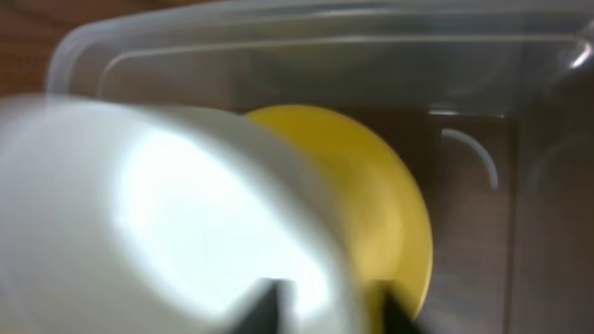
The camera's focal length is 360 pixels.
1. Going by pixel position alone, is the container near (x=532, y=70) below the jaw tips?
no
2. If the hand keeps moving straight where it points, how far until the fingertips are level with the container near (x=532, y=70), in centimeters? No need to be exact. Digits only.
11
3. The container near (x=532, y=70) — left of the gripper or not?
no
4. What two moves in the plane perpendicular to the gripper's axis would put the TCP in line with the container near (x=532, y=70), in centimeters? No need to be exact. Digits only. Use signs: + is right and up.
[10, 5]
